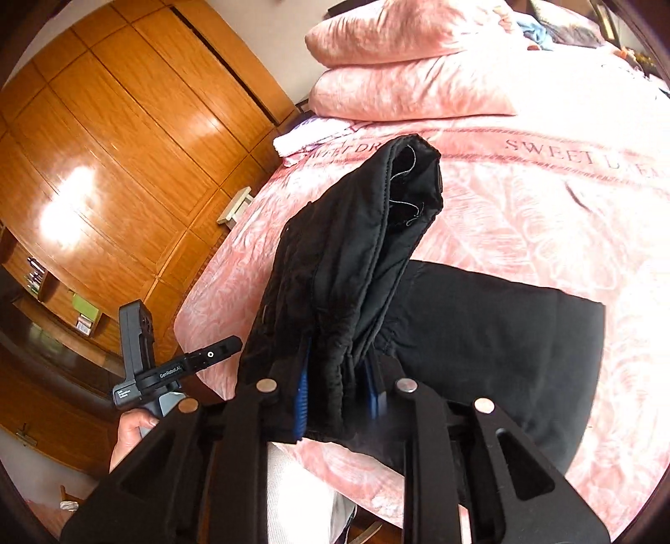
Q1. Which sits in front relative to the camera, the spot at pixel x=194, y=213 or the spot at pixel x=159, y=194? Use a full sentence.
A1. The nearer to the camera, of the spot at pixel x=194, y=213 and the spot at pixel x=159, y=194, is the spot at pixel x=159, y=194.

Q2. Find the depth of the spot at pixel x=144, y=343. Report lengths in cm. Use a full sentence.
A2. The distance from the camera to the spot at pixel x=144, y=343 is 21.7 cm.

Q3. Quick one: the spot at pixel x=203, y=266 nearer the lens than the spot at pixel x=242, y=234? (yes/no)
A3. no

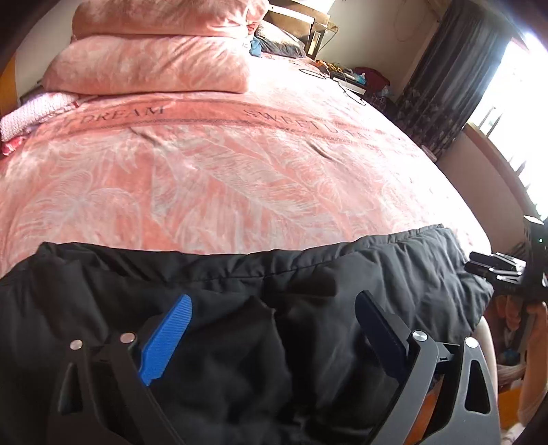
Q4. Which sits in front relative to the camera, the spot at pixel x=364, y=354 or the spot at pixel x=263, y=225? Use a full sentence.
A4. The nearer to the camera, of the spot at pixel x=364, y=354 and the spot at pixel x=263, y=225, is the spot at pixel x=364, y=354.

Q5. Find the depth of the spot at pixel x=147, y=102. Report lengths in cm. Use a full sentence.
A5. The distance from the camera to the spot at pixel x=147, y=102 is 34.1 cm.

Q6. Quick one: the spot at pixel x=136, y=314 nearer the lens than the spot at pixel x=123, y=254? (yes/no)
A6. yes

